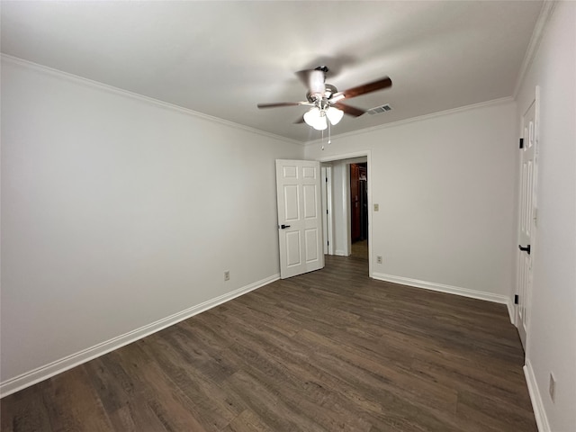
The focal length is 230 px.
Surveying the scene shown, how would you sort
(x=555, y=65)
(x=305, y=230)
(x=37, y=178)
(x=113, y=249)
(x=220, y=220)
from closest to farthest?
(x=555, y=65), (x=37, y=178), (x=113, y=249), (x=220, y=220), (x=305, y=230)

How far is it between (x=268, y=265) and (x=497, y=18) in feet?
11.7

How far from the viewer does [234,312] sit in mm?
2881

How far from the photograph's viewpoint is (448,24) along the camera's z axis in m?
1.49

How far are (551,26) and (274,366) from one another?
2937 mm

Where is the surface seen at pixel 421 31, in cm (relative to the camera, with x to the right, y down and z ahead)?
(88, -122, 153)

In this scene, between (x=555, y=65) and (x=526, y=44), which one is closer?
(x=555, y=65)

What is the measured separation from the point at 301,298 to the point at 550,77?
3029 mm

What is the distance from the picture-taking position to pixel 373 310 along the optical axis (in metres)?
2.81

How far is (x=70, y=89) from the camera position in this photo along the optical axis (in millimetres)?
1980

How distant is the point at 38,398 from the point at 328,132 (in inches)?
170

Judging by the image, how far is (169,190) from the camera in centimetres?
264

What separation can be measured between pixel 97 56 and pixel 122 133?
2.31 feet

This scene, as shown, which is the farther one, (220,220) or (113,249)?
(220,220)

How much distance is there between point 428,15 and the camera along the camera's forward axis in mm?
1408

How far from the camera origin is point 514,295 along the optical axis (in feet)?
8.14

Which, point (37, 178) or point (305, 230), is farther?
point (305, 230)

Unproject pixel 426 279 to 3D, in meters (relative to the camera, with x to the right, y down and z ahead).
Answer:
(2.01, 0.92, 3.38)

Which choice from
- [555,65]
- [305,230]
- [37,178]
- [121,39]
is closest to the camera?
[555,65]

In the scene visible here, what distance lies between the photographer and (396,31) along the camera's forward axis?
1535 millimetres

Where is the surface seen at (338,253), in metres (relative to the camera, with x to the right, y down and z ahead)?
(1.20, 0.88, 5.48)

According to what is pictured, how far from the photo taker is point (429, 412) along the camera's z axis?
1469mm

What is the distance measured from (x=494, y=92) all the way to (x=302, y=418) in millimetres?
3502
